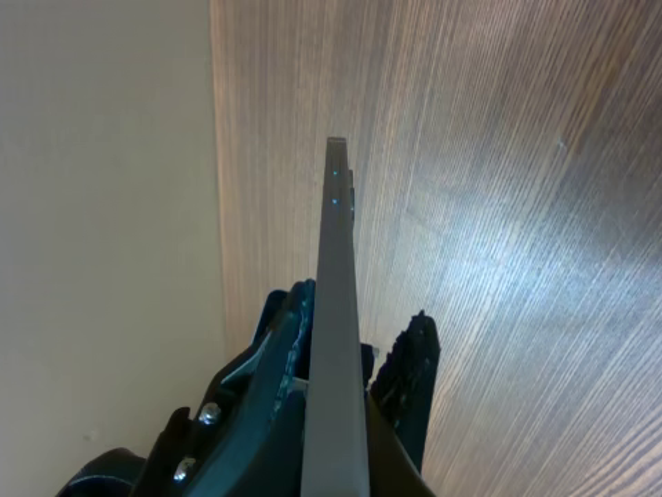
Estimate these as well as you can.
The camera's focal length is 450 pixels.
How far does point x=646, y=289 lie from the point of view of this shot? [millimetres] Looks like 273 millimeters.
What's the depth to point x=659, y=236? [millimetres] Somewhere near 257 millimeters.
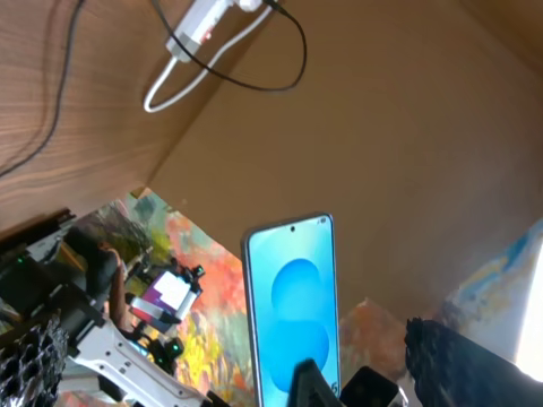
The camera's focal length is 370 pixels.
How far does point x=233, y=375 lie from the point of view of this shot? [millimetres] Looks like 2840 millimeters.
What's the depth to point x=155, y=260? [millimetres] Somewhere near 2362 millimeters.
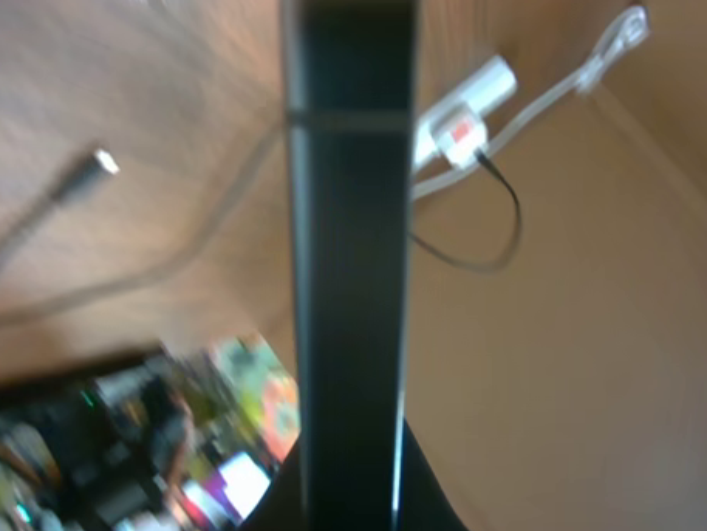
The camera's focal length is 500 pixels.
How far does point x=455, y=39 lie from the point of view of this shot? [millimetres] Looks like 411 millimeters.
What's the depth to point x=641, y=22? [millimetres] Somewhere near 662 millimeters.
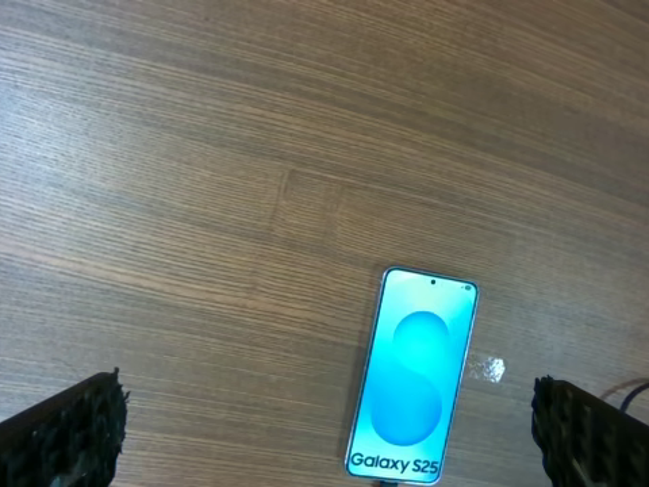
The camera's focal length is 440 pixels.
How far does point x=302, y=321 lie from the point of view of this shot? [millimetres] Looks like 294 millimeters.
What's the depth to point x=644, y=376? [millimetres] Somewhere near 342 millimeters.
